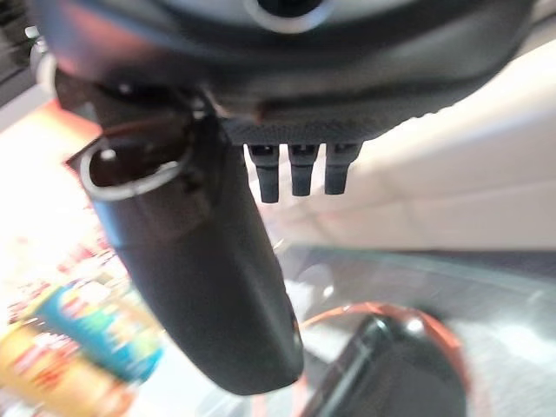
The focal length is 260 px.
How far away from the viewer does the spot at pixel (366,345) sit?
8.7 inches
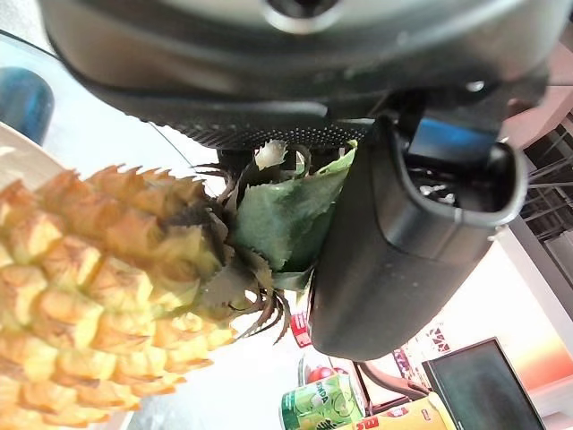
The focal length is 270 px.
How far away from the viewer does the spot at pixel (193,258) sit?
3.5 inches
